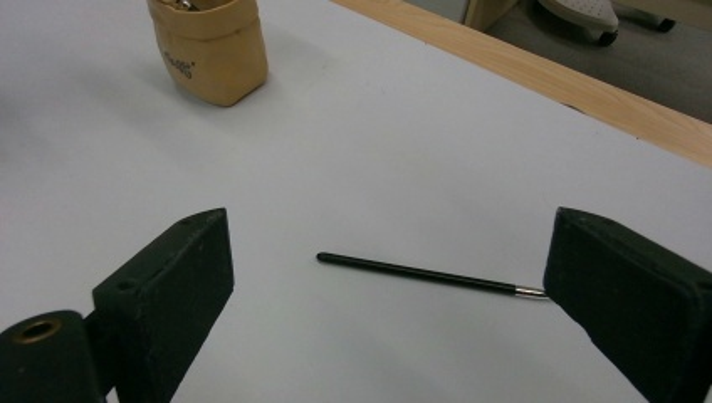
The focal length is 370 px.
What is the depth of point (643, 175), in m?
0.27
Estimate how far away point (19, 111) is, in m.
0.28
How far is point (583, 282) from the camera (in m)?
0.08
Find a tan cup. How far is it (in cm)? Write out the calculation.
Pixel: (210, 42)
Edges: (160, 52), (264, 52)
Apparent size = 264 - 160 = 104 px
Physical size: about 7.7 cm
Depth = focal length * physical size / apparent size = 370 * 7.7 / 104 = 27.4 cm
